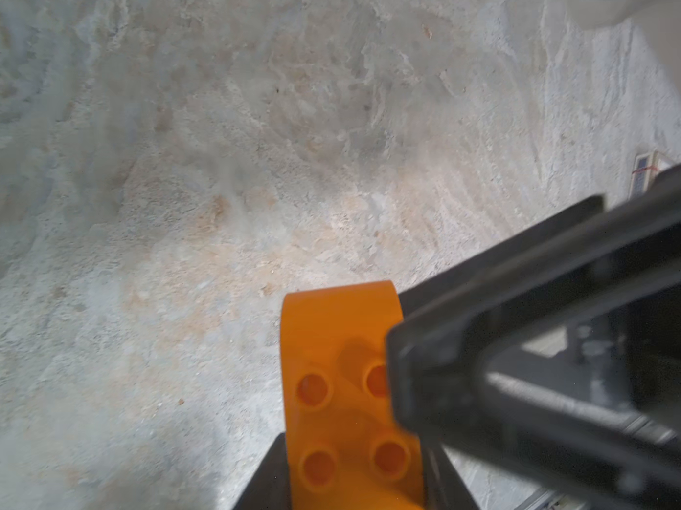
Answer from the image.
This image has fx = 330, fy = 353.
From the surface at (x=321, y=342), how far is the surface at (x=167, y=257)? In mm, please. Leave out the unit.
=> 176
what's the real distance the surface at (x=319, y=152) to the surface at (x=18, y=186)
In mm, please. Leave out the unit.
=> 173
What's the range from the camera to the surface at (x=319, y=152)? In mm, please. Leave out the unit.
=> 242
Distance of the surface at (x=650, y=120) from the lens? In mm, please. Leave out the unit.
=> 337
checking depth order, the surface at (x=30, y=424) or the surface at (x=321, y=342) nearer the camera?
=> surface at (x=321, y=342)
depth from camera for the surface at (x=18, y=186)
In mm, please. Leave out the unit.
=> 198
How much is the distance from the surface at (x=80, y=152) to the surface at (x=650, y=120)? In mm, please. Leave out the unit.
=> 512
the depth at the surface at (x=80, y=152)? In mm, please. Leave out the unit.
=> 206
